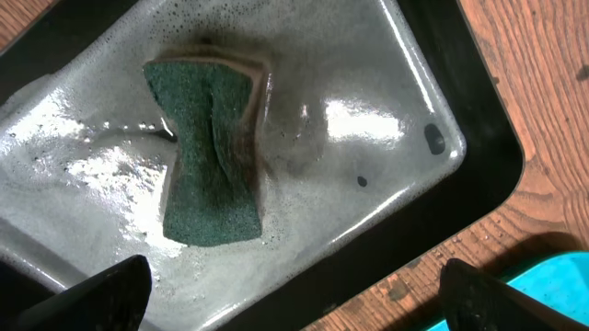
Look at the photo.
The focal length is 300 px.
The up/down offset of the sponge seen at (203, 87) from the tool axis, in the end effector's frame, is 0.047 m up.
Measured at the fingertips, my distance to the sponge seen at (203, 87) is 0.082 m.
